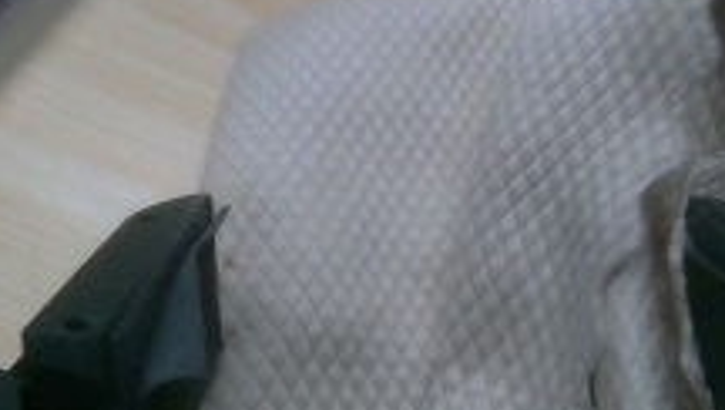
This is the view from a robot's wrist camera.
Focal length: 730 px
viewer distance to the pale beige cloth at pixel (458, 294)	9.6 centimetres.
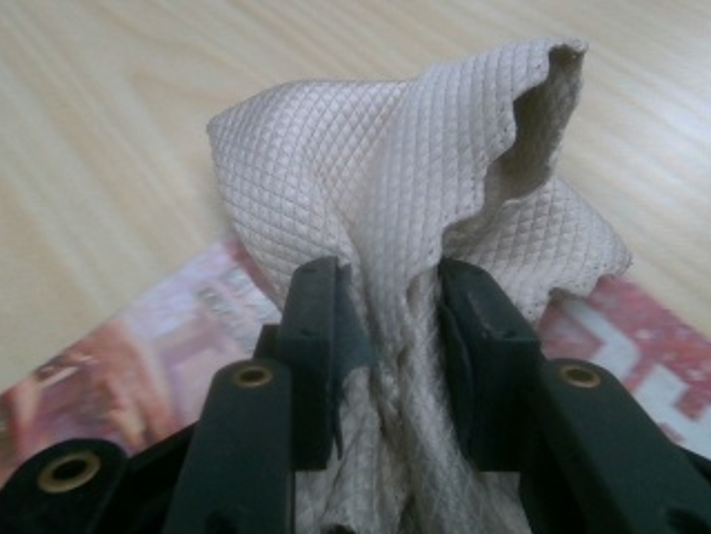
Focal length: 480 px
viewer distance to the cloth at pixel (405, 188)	9.0 centimetres.
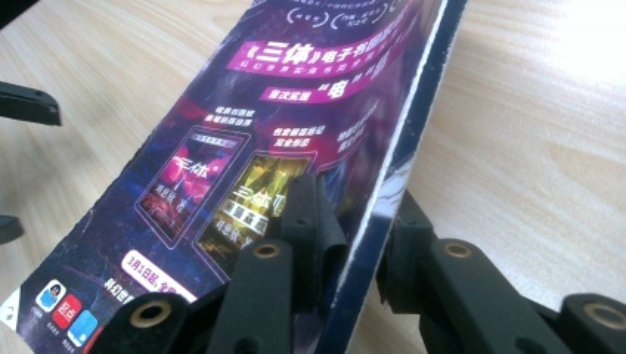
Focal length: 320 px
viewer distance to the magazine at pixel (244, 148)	17.0 centimetres.
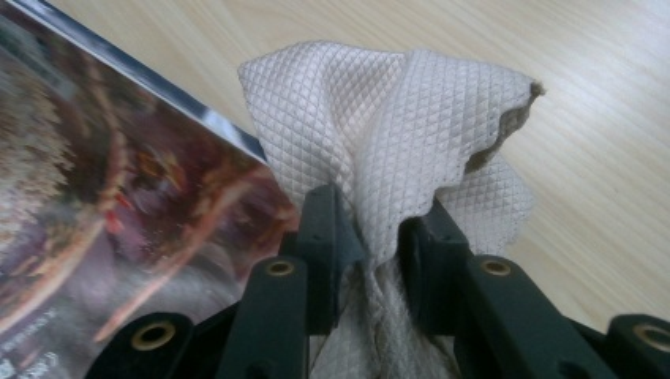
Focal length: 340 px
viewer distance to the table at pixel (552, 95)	21.4 centimetres.
